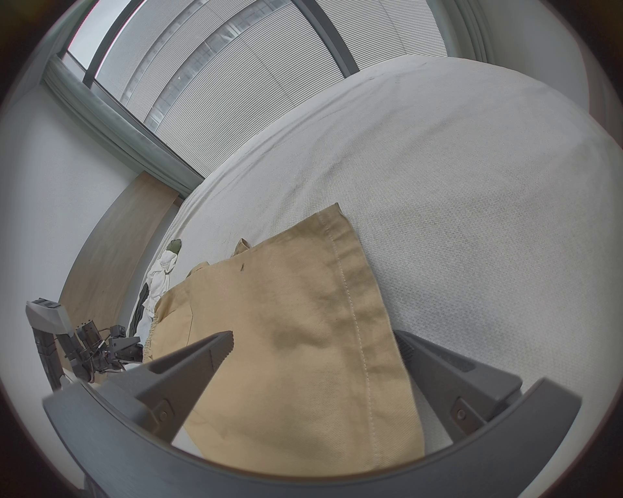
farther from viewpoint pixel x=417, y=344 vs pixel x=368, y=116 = pixel x=368, y=116
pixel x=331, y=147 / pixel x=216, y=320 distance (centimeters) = 30.5
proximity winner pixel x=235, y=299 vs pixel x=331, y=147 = pixel x=235, y=299
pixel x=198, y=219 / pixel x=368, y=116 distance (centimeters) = 59.6
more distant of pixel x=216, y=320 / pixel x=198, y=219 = pixel x=198, y=219
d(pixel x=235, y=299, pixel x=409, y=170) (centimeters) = 22.5
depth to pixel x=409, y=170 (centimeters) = 14.5
